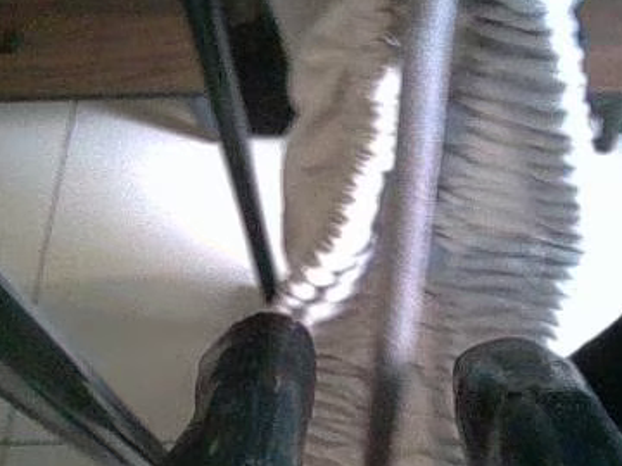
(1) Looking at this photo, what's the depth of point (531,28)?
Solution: about 0.110 meters
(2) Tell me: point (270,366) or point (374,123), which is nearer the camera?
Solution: point (270,366)
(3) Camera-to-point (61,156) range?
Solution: about 0.911 meters
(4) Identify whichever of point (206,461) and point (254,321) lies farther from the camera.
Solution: point (254,321)
